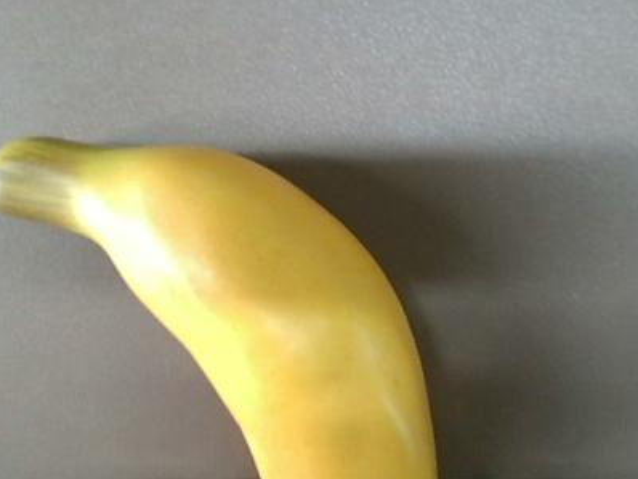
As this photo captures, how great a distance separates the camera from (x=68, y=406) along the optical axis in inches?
6.09

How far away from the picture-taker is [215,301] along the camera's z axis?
10.6 cm

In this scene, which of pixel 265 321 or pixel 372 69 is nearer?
pixel 265 321

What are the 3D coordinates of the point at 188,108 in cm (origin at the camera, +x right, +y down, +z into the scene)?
(-2.7, -2.8, 13.8)

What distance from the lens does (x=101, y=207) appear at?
0.12 meters

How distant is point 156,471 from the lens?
15.4 centimetres

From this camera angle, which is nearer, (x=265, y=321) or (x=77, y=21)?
(x=265, y=321)

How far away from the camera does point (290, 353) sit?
105 millimetres

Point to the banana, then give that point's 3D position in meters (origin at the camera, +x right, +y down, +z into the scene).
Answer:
(298, 375), at (-0.003, 0.023, 0.105)

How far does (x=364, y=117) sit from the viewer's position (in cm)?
13.2

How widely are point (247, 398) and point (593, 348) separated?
77mm

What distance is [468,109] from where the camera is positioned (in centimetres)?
12.8

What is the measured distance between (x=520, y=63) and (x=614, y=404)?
78 millimetres

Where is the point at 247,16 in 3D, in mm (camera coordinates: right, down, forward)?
(-14, -45, 133)

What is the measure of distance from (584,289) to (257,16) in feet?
0.29

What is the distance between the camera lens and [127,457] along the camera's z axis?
0.15m

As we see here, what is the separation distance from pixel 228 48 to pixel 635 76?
0.08m
